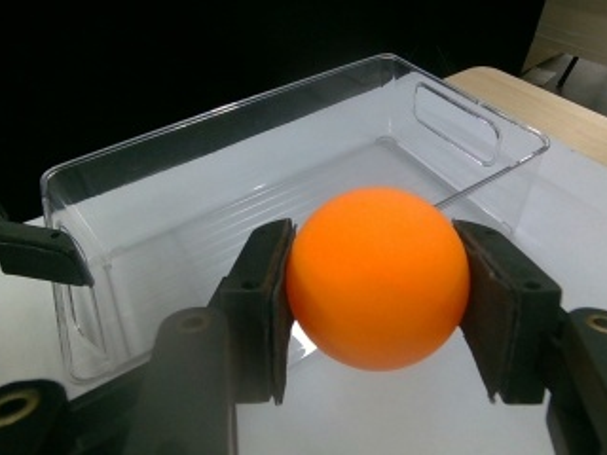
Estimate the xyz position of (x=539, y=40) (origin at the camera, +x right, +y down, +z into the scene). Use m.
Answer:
(0.889, -0.704, 1.475)

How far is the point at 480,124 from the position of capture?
10.27 inches

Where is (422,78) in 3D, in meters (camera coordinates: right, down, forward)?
(0.087, -0.109, 0.295)

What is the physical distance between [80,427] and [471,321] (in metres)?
0.071

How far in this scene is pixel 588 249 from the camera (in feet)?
0.835

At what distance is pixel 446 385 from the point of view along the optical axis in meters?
0.209

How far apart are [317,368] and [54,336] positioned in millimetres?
167

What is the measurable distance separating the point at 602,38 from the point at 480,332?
5.468 feet

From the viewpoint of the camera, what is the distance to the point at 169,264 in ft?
0.966

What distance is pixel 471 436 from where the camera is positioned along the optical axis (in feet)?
0.622

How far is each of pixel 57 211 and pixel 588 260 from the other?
32.2cm

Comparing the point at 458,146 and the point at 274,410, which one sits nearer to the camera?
the point at 274,410

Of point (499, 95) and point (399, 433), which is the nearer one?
point (399, 433)

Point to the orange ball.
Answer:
(376, 277)

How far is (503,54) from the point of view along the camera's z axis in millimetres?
1046

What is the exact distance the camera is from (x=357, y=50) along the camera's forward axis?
2.692ft

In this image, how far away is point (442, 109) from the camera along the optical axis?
0.289 m
